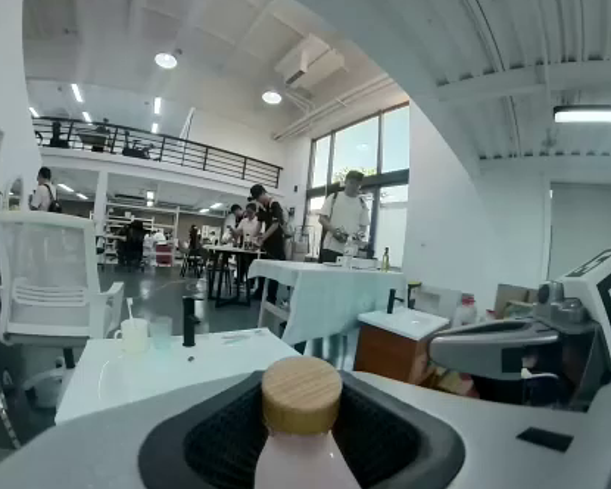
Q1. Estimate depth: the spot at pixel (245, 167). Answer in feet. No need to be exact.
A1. 20 ft

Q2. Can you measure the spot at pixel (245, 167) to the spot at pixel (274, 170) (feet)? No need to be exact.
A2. 3 ft

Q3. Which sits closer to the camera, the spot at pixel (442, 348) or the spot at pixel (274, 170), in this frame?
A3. The spot at pixel (442, 348)

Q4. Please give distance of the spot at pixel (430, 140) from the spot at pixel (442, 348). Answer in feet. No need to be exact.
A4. 15 ft

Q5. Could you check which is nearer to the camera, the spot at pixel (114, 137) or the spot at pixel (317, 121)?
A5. The spot at pixel (114, 137)

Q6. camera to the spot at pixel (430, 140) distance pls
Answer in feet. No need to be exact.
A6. 12 ft

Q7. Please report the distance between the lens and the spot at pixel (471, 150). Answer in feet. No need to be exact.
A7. 9 ft

